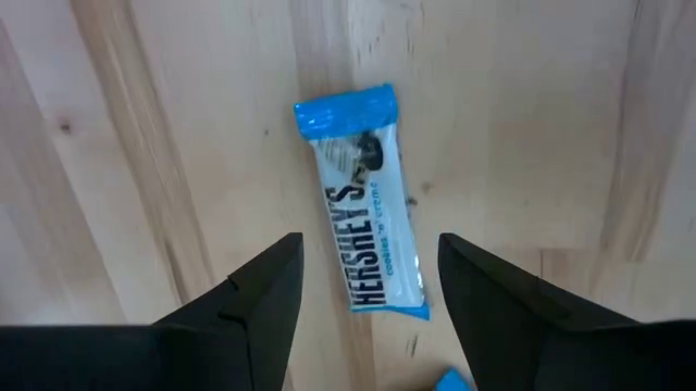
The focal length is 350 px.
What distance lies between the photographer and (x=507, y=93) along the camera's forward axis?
11.2 centimetres

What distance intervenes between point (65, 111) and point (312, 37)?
0.351 feet

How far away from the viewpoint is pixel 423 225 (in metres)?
0.14

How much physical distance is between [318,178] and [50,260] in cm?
15.0

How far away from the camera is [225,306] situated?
63 millimetres

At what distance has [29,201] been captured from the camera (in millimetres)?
163

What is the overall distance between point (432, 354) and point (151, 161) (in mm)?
147

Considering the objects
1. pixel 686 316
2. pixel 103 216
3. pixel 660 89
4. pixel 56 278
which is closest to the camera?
pixel 660 89

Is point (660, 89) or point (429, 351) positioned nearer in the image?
point (660, 89)

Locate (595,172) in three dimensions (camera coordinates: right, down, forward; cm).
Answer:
(8.3, -0.7, 11.7)

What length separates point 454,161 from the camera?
123 mm

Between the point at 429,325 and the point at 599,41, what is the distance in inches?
4.71

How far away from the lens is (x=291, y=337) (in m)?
0.09

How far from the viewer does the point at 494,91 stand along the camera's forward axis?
11.2 centimetres

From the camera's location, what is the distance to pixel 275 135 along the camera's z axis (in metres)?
0.13

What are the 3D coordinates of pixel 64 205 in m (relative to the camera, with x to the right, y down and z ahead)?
(-0.129, 0.006, 0.160)

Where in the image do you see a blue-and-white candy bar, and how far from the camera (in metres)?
(364, 244), 0.131 metres

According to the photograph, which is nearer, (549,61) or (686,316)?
(549,61)
